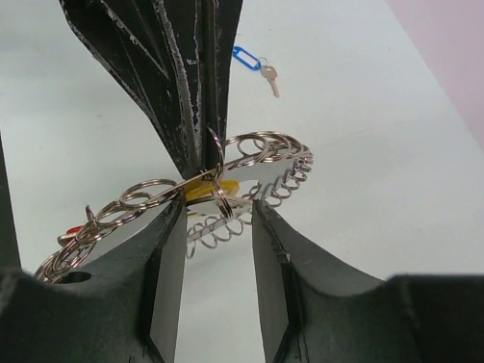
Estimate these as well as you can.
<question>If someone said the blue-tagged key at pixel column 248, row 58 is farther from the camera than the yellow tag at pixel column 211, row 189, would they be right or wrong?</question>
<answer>right</answer>
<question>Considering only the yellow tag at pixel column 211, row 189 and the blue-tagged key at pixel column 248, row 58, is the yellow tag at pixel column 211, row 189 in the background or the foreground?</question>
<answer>the foreground</answer>
